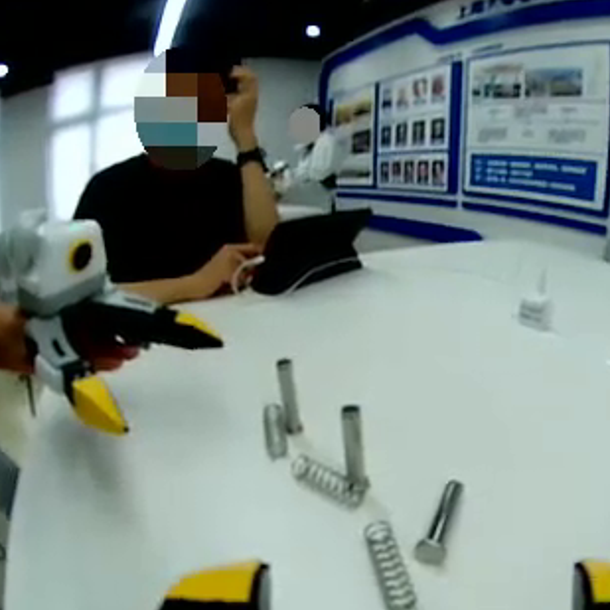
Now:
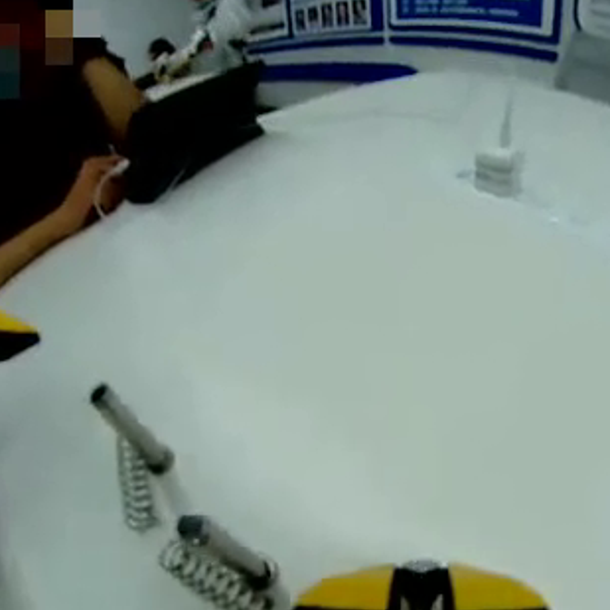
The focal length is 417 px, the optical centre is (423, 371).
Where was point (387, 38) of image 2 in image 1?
[460, 203]
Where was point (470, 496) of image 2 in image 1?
[497, 463]
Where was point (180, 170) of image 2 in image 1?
[300, 278]
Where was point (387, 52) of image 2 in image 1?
[459, 216]
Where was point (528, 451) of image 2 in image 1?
[534, 448]
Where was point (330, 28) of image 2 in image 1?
[411, 185]
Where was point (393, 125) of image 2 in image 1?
[464, 278]
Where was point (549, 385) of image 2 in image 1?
[551, 423]
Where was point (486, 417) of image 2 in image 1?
[510, 432]
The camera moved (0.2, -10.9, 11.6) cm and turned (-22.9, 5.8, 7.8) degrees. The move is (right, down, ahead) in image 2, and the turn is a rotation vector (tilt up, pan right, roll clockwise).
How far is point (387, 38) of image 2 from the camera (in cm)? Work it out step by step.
In image 1: (460, 203)
Lens distortion: too large to triangulate
Depth by eye ≈ 204.0 cm
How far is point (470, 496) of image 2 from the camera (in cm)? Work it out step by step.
In image 1: (497, 463)
Lens distortion: small
With the camera's turn undone = (497, 463) rotated by (22.9, -5.8, -7.8) degrees = (454, 286)
Parallax in y = 286 - 496 = -210 px
Pixels from centre = 286 - 371 = -85 px
Depth = (focal length · move down - pixels from centre · move ahead) / parallax = (417 · (-10.9) - (-85) · 11.6) / (-210) = (-4545.3 - (-986)) / (-210) = -3559.3 / (-210) = 16.9 cm
